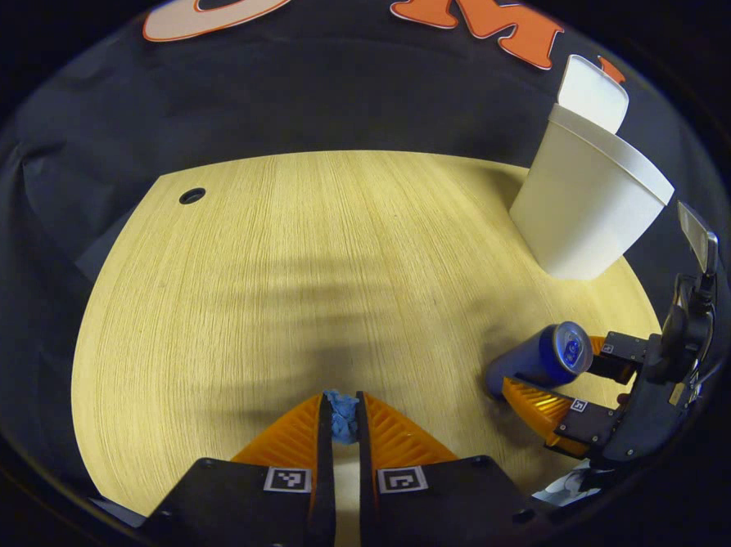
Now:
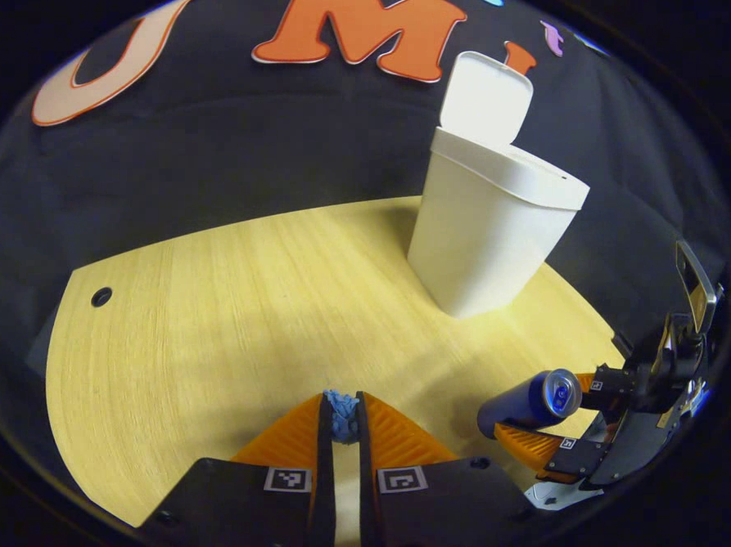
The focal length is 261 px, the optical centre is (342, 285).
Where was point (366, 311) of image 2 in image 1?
[474, 247]
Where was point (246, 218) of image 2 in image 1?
[360, 148]
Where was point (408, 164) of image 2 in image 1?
[517, 136]
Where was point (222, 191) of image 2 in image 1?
[344, 116]
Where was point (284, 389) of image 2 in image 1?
[391, 299]
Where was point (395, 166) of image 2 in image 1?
[507, 133]
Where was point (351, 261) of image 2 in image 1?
[460, 203]
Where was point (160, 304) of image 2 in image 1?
[261, 204]
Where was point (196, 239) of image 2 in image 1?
[305, 158]
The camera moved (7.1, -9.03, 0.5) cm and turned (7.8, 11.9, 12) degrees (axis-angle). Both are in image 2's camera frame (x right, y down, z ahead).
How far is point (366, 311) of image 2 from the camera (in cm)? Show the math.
Same point in image 1: (474, 247)
Lens distortion: too large to triangulate
Estimated depth ≈ 38.6 cm
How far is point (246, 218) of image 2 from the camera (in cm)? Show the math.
Same point in image 1: (360, 148)
Lens distortion: too large to triangulate
Estimated depth ≈ 49.8 cm
